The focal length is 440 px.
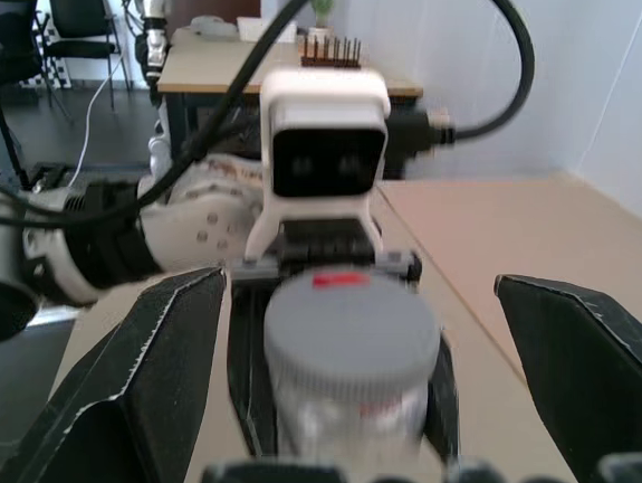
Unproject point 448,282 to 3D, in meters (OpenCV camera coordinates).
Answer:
(0.149, 0.048, 0.511)

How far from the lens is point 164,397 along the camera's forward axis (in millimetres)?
68

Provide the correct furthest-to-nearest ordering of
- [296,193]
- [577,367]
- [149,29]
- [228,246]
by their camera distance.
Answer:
[149,29]
[228,246]
[296,193]
[577,367]

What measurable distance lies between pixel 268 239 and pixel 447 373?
0.091m

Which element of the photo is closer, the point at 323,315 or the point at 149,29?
the point at 323,315

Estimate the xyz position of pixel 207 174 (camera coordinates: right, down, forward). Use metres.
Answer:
(-0.060, -0.035, 0.233)

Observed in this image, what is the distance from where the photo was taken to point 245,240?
236 millimetres

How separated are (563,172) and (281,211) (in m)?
0.806

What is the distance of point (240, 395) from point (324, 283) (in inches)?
1.56

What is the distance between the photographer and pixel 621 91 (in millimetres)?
696

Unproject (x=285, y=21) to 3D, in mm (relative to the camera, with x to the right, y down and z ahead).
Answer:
(-14, -88, 175)

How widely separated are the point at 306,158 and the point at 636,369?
0.120 m

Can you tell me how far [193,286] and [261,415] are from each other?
5.3 cm

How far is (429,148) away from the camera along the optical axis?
183 millimetres

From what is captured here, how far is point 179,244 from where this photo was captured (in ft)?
0.778

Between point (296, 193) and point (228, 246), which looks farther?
point (228, 246)

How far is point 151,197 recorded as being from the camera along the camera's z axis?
205 mm

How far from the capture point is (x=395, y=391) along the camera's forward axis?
0.101m

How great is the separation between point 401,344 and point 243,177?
0.156 m

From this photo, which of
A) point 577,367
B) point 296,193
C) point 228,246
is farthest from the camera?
point 228,246

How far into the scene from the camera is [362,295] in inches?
4.95

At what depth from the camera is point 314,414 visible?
0.338 feet

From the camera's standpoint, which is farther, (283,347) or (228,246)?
(228,246)
